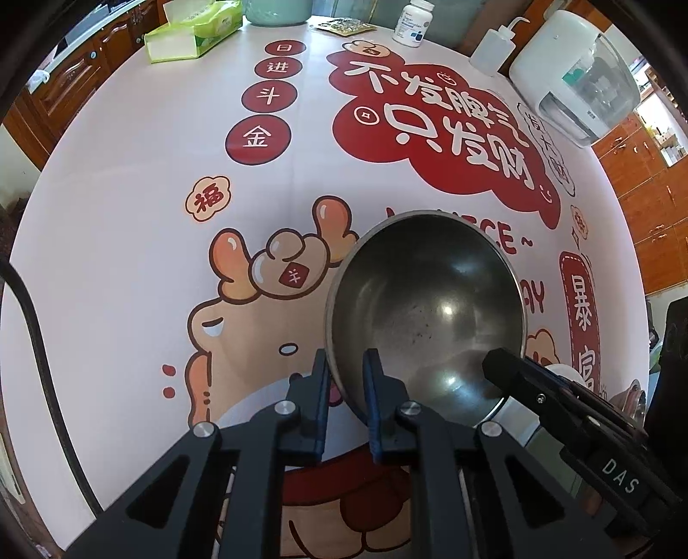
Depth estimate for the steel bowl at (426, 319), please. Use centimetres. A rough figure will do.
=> roughly 14 cm
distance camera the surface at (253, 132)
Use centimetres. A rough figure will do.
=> roughly 19 cm
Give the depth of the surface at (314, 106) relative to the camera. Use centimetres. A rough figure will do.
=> roughly 21 cm
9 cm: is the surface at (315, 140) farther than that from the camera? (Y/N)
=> Y
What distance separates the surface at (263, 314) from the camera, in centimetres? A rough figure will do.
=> roughly 16 cm
